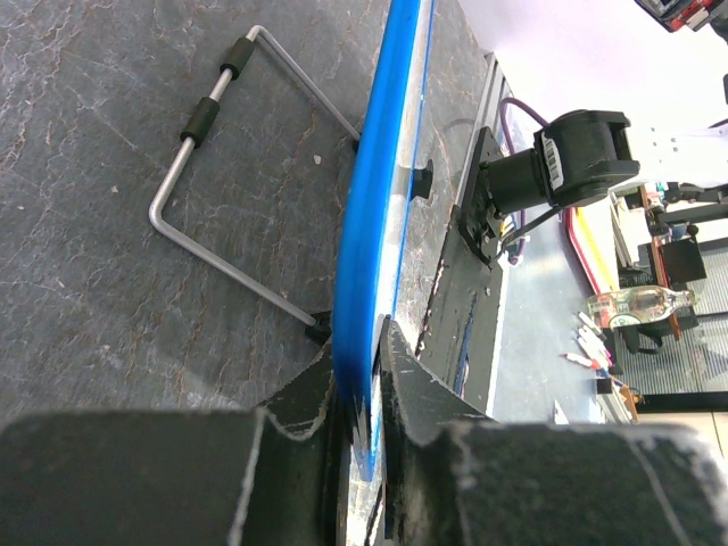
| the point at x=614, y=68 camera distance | 68.3 centimeters |
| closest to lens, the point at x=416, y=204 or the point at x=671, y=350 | the point at x=416, y=204 |
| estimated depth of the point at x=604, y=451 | 3.2 centimeters |
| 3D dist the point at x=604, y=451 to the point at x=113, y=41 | 23.6 centimeters |
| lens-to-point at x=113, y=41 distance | 19.3 centimeters |
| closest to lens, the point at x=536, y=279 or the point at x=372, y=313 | the point at x=372, y=313 |
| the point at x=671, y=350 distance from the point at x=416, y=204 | 360.4 centimeters |
